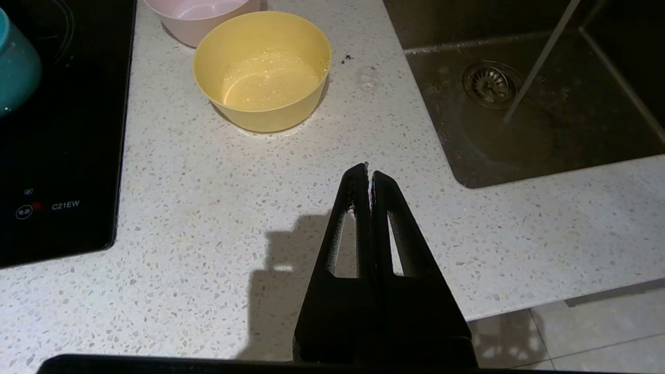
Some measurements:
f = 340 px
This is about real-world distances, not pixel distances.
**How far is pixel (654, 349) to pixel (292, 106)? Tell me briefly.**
Roughly 1267 mm in a straight line.

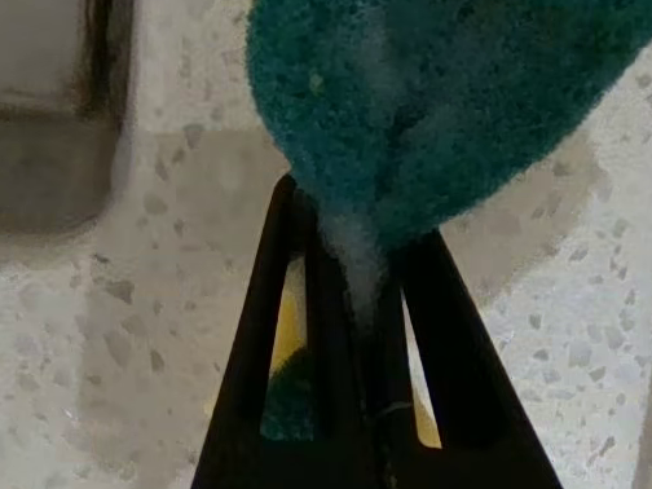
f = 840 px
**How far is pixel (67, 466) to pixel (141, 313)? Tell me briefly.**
Roughly 29 mm in a straight line.

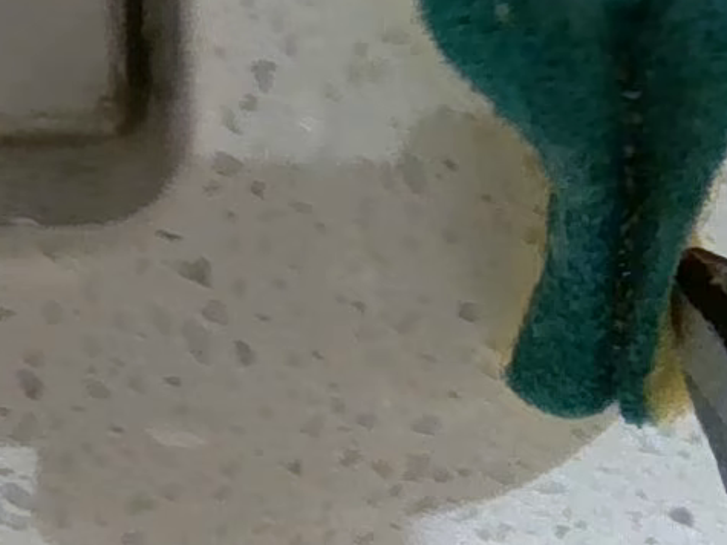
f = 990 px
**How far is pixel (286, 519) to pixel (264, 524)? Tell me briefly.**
Roughly 3 mm in a straight line.

